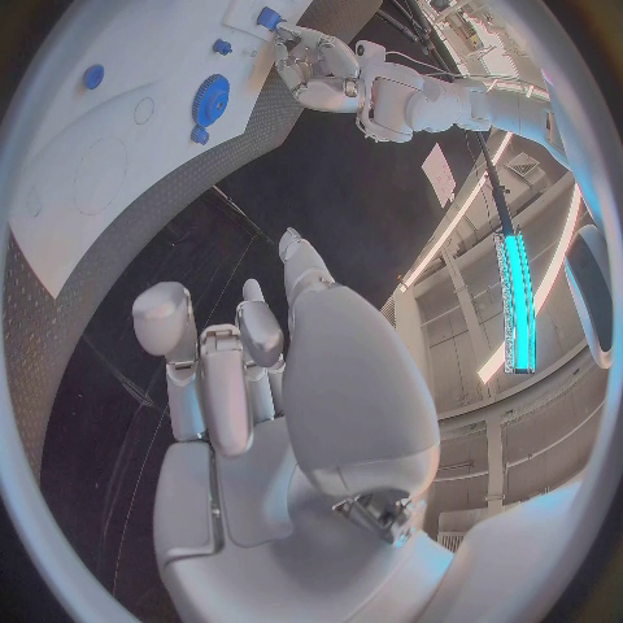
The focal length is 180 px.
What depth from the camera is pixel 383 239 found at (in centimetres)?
107.0

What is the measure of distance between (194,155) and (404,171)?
3.788ft

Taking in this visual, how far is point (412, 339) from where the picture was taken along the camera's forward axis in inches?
90.85

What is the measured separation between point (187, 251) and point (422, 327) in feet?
10.846

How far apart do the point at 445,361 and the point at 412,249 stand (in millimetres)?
2113

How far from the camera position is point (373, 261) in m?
1.141

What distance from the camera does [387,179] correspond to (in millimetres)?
898

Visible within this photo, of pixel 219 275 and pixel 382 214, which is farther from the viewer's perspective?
pixel 382 214

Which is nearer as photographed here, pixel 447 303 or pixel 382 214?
pixel 382 214

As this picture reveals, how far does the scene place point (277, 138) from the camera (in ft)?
1.687

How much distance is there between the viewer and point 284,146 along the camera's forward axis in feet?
2.634

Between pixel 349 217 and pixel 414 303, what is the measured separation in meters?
2.530

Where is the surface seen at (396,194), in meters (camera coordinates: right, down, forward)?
(0.578, -0.596, 0.935)

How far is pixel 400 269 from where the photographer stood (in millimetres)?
1172

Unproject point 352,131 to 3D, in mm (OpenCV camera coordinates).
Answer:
(265, -814, 776)

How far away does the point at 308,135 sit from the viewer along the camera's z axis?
78.4cm

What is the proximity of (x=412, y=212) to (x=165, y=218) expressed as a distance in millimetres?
1283

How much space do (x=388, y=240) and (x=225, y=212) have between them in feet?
3.381

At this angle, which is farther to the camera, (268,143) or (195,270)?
(195,270)

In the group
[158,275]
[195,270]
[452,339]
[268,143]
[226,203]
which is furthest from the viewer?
[452,339]

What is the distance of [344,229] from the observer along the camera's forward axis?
1.041 meters

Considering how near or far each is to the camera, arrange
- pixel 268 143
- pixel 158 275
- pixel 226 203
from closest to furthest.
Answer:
pixel 268 143
pixel 158 275
pixel 226 203

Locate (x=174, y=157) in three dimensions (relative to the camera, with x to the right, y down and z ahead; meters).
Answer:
(-0.181, -0.170, 0.166)
